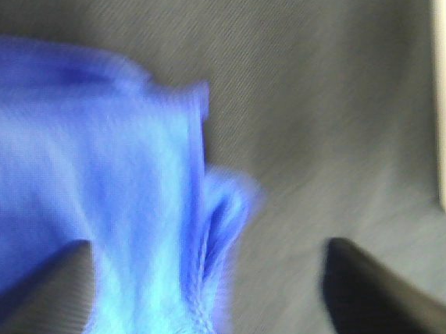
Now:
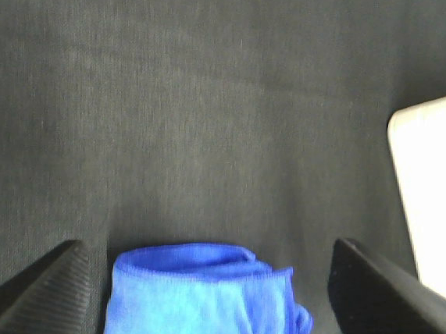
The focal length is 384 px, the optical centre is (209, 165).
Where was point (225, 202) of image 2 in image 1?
out of view
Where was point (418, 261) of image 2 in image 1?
[443, 128]
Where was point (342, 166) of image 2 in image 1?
out of view
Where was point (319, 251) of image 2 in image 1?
[288, 104]
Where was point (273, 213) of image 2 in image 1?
[196, 22]
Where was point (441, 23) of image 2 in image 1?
out of view
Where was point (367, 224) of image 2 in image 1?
[375, 64]
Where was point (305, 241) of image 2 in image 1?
[261, 84]
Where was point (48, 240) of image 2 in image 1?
out of view
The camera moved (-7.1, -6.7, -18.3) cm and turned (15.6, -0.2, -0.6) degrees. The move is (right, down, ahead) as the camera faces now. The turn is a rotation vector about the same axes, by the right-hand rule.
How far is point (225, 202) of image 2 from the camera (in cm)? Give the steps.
Same point in image 1: out of view, so can't triangulate
Depth: about 36.0 cm
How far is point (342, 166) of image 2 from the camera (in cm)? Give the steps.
Same point in image 1: out of view, so can't triangulate
Depth: about 46.5 cm
